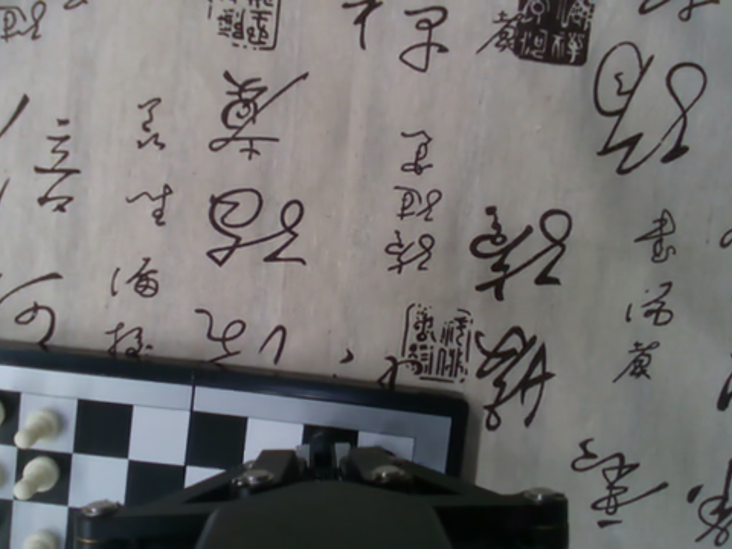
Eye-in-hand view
Checking: how far is point (83, 296) from my camera right now?
(a) 15 cm
(b) 28 cm
(b)
Range to point (630, 368)?
(a) 14 cm
(b) 29 cm
(b)
What's the distance to point (604, 171) from the camera position?
(a) 42 cm
(b) 28 cm
(b)
Could you check if point (133, 482) is closer to the camera than 39 cm?
(a) No
(b) Yes
(b)
